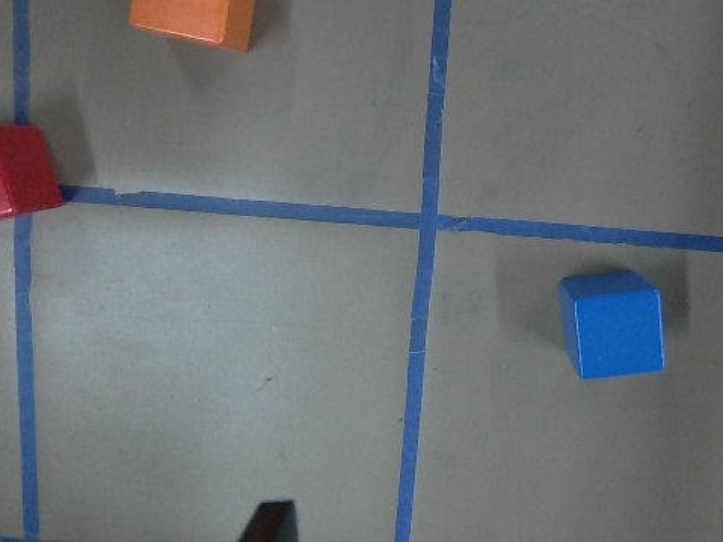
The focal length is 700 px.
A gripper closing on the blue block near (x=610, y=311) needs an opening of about 5.4cm.
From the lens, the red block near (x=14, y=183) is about 37.5cm away.
